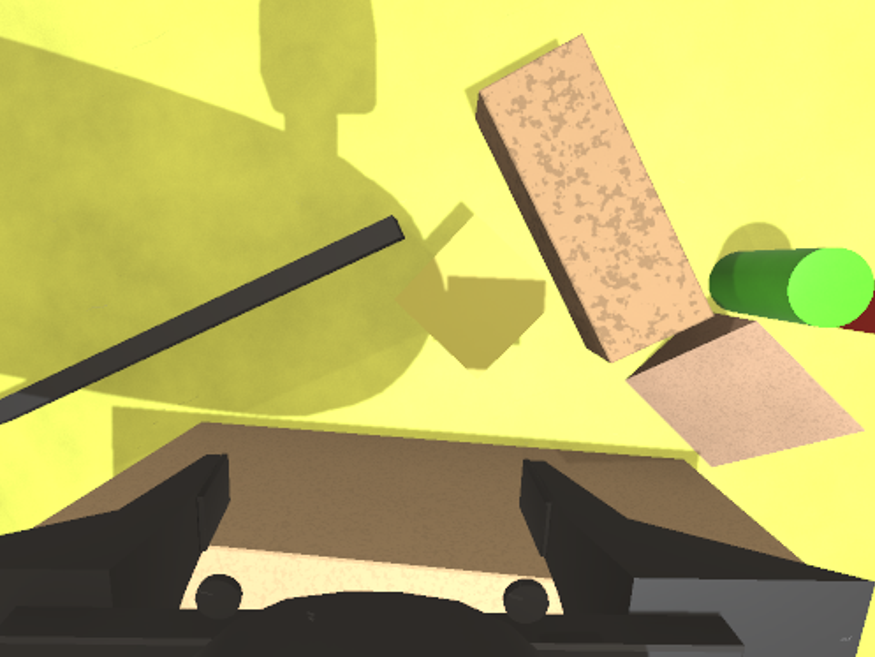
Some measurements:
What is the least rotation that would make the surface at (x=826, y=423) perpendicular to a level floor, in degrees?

42°.

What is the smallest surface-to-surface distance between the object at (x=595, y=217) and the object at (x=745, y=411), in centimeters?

1 cm.

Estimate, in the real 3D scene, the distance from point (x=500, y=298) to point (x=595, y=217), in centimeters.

5 cm.

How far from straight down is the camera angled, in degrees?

6°.

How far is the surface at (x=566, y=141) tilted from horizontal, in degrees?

0°.

